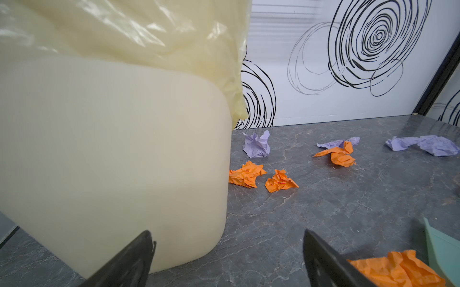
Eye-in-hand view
Operator: Which way is the orange scrap seen at 396,269 from the gripper, left or right?
Robot: Right
Operator: camera view, up or down, to get the fingers pointed at the orange scrap seen at 396,269
Robot: Down
